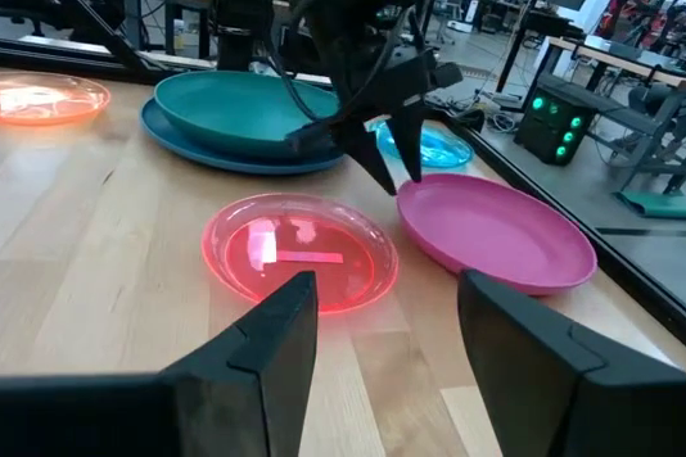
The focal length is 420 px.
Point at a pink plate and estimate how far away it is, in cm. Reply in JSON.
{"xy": [475, 224], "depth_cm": 45.5}
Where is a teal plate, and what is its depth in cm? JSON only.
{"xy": [233, 111], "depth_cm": 57.0}
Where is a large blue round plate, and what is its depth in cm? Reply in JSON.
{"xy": [158, 127], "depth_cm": 46.7}
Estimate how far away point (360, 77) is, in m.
0.365
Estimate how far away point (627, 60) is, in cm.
304.6
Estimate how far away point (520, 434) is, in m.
0.075
